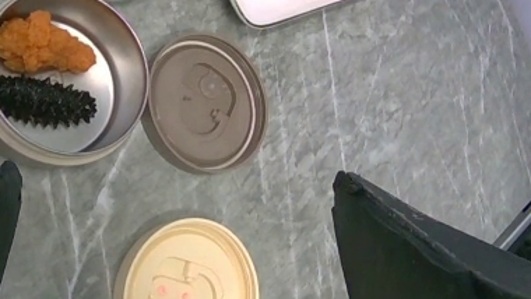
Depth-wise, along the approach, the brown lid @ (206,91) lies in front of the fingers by 8.9 inches.
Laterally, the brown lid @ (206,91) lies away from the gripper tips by 0.4 inches to the right.
